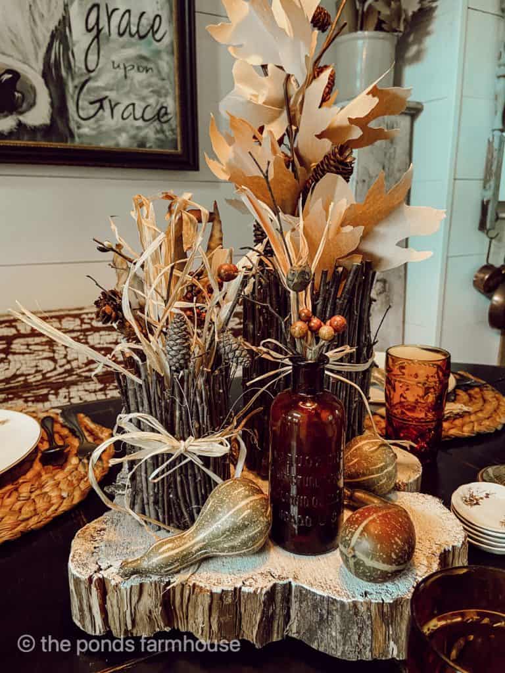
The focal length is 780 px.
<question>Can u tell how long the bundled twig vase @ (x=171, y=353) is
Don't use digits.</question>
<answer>thirty-four centimetres</answer>
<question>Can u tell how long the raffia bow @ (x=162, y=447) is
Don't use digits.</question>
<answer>sixteen centimetres</answer>
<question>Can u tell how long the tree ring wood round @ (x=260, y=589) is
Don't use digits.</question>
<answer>thirty-eight centimetres</answer>
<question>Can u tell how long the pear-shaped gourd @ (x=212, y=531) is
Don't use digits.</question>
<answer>sixteen centimetres</answer>
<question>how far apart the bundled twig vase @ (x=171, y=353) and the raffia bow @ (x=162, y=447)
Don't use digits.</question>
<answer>nine centimetres</answer>
